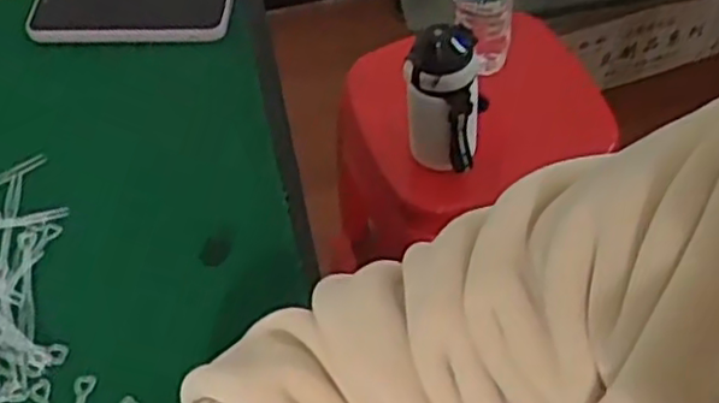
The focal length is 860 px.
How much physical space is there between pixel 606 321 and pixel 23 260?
391 mm

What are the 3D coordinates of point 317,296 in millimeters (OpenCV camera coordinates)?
(-21, 48, 431)

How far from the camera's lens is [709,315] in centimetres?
26.3

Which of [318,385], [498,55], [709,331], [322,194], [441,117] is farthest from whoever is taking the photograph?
[322,194]

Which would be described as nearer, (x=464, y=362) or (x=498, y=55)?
(x=464, y=362)

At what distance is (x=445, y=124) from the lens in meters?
0.884

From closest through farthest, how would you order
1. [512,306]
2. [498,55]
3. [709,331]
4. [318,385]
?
[709,331]
[512,306]
[318,385]
[498,55]

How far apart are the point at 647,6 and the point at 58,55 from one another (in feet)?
3.404

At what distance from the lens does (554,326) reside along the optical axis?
12.39 inches

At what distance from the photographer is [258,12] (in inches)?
27.15

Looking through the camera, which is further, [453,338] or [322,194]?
[322,194]

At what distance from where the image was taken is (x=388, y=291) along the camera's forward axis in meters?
0.404

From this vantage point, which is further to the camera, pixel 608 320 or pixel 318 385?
pixel 318 385

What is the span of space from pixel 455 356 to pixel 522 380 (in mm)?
30

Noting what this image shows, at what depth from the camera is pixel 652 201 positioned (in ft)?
0.916

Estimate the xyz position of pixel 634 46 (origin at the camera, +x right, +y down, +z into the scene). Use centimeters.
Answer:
(46.9, -26.5, 145.7)

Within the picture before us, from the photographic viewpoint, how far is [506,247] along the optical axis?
1.140 ft

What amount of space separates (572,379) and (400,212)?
74.5 centimetres

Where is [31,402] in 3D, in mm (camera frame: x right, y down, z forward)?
(-188, 116, 498)

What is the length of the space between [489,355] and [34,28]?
49.2 centimetres

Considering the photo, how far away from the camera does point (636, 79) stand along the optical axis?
1.519m

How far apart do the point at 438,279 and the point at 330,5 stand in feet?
4.698

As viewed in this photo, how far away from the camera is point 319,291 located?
434 millimetres
